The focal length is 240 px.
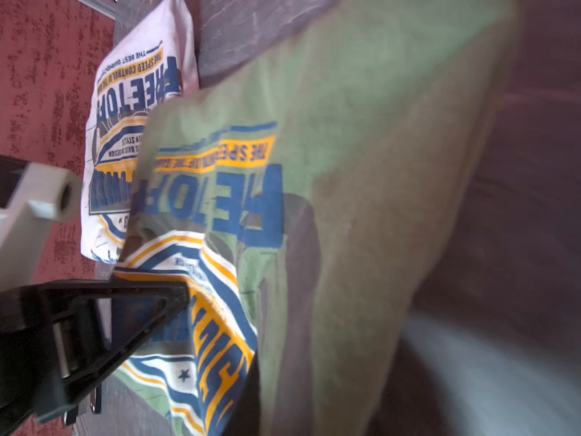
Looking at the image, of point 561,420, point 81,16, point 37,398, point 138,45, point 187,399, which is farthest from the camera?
point 81,16

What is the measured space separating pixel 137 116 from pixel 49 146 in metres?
0.299

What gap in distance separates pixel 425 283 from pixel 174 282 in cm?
15.5

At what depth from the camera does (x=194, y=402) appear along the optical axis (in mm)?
168

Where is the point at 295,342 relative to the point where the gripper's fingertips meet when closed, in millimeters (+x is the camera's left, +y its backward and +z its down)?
(-8, -5, -2)

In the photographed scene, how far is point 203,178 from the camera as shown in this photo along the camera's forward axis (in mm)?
154

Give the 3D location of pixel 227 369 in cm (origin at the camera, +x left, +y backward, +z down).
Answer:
(3.8, -14.7, 8.5)

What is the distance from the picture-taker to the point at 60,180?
0.154 meters

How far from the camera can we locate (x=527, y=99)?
92 mm

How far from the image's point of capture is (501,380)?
3.85 inches

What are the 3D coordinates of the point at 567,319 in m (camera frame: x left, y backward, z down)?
(-0.093, -0.088, 0.032)

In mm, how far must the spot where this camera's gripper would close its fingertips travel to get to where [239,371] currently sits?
65

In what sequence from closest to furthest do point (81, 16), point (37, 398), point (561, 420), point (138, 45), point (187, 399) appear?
1. point (561, 420)
2. point (37, 398)
3. point (187, 399)
4. point (138, 45)
5. point (81, 16)

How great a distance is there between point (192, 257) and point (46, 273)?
46.8 cm

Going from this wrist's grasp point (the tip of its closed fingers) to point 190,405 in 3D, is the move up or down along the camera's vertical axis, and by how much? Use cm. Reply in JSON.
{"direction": "down", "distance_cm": 7.3}

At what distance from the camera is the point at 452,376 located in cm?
10.7

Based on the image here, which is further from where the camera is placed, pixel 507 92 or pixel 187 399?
pixel 187 399

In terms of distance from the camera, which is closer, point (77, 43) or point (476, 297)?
point (476, 297)

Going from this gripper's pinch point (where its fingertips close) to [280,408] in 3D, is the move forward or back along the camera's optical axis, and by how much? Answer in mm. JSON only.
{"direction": "back", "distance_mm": 28}

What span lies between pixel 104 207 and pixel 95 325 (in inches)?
6.81

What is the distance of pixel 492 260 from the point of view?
0.099 metres

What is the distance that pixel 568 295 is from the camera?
0.286 ft

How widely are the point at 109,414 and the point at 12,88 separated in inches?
19.27

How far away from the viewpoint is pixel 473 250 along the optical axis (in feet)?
0.336

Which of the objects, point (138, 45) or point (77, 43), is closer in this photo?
point (138, 45)

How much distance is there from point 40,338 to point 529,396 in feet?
0.739

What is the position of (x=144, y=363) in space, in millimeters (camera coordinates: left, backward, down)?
(112, -184, 104)
